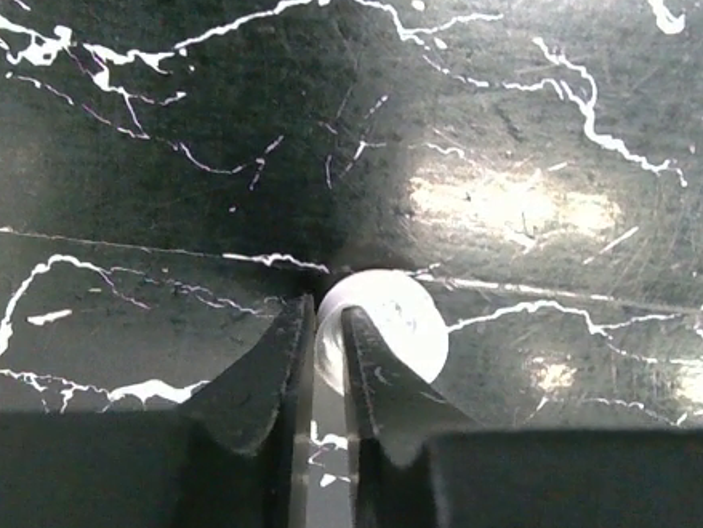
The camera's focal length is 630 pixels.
**distance from camera to the surface at (305, 242)? Give it in centimeters.**
14.5 centimeters

**distance from camera to the surface at (684, 37)? Give it in centimeters.**
12.8 centimeters

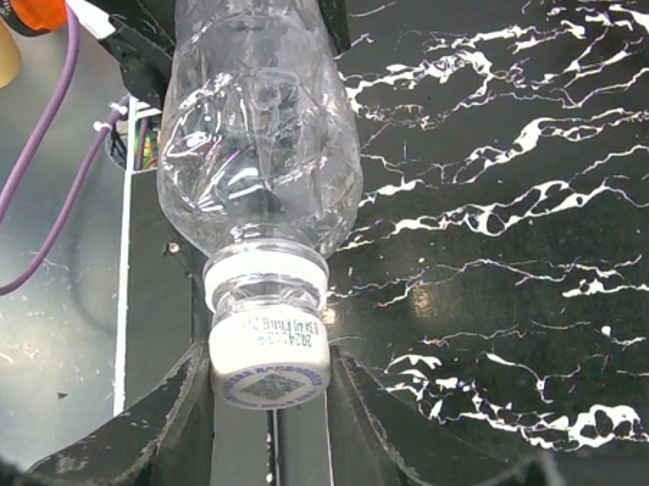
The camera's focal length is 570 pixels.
**distance from camera to the surface at (533, 174)? Give it in centimeters.**
44.4 centimeters

**distance from camera to the surface at (528, 377)? Give it in centimeters.**
39.0 centimeters

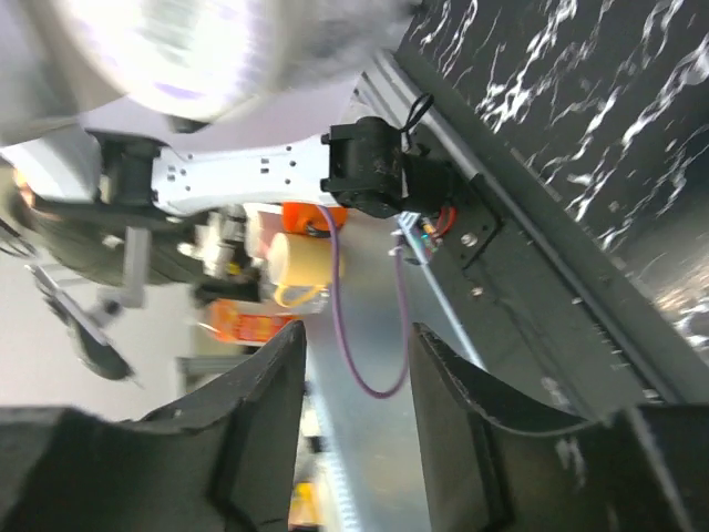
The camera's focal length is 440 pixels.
**distance from camera to the surface at (93, 379)? Give it in centimeters.**
203.4 centimeters

**distance from camera to the surface at (57, 65)? Give it in centimeters.**
11.3 centimeters

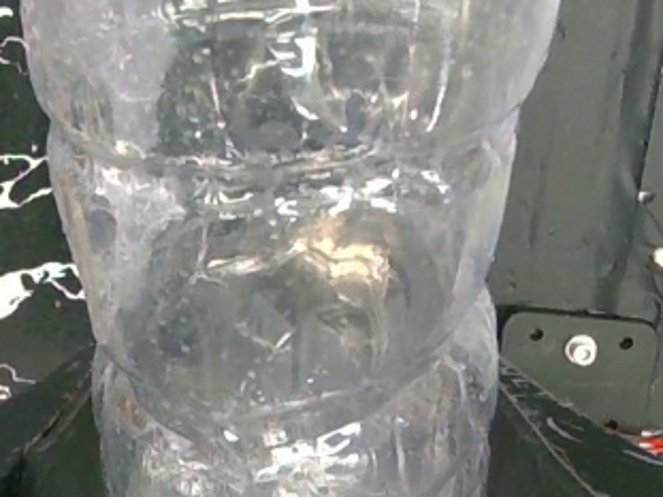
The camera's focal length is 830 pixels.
**distance from camera to the surface at (269, 318)? Give it in centimeters.**
9.2 centimeters

**distance from camera to the surface at (69, 344)? Give it in centimeters.**
39.1 centimeters

